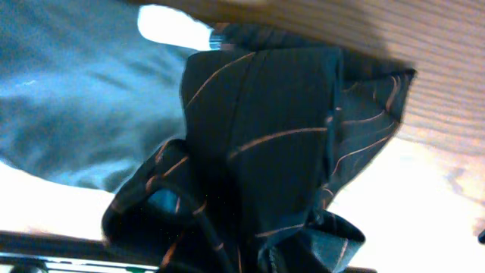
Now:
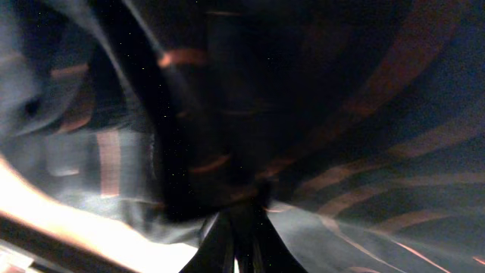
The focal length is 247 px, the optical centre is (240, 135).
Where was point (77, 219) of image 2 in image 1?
[47, 208]
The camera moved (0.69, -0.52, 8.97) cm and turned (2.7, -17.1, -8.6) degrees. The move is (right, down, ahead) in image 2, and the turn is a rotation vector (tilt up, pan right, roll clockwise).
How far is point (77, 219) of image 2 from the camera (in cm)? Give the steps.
Same point in image 1: (47, 208)
Lens distortion: small
Corrected for the turn = (47, 208) rotated by (-2.7, 17.1, 8.6) degrees = (136, 188)
Disparity in x = 136 - 77 = 59 px
Pixels from centre = 136 - 240 = -104 px
Depth = (focal length * move right - pixels from centre * move ahead) / disparity = (247 * 0.69 - (-104) * 8.97) / 59 = (170.43 - (-932.88)) / 59 = 1103.31 / 59 = 18.7 cm
